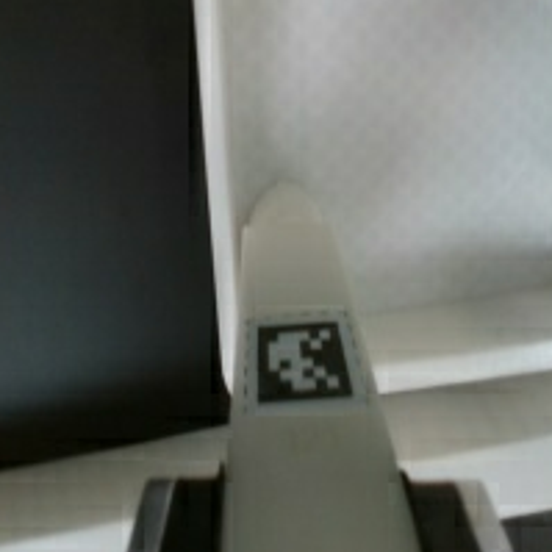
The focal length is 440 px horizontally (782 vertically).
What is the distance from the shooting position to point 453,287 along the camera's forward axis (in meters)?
0.156

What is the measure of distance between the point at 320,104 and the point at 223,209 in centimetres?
3.5

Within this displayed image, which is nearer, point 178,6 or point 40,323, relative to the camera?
point 178,6

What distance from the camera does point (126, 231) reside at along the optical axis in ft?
0.579

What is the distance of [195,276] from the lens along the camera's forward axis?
0.181 metres

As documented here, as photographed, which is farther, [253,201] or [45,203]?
[45,203]

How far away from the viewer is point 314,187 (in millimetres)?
139

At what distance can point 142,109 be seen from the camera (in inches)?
6.57

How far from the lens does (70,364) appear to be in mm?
187

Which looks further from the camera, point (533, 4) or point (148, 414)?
point (148, 414)

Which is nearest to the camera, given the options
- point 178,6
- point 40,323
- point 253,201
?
point 253,201

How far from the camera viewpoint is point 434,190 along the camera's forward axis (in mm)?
177

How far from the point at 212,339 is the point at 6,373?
0.284 ft

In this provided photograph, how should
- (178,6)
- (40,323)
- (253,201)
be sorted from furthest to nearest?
1. (40,323)
2. (178,6)
3. (253,201)

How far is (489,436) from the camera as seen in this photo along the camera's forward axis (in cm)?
14.8

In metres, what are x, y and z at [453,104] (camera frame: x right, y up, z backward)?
(0.069, 0.038, -0.170)

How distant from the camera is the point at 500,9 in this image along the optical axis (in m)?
0.163

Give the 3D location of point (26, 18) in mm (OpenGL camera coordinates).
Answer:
(-89, 52, -159)

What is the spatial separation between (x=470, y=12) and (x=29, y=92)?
164 mm

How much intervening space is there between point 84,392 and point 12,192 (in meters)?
0.054

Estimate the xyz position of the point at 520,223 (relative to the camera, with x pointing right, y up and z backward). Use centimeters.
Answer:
(10.1, 1.2, -18.1)

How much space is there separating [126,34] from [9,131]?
5.0cm
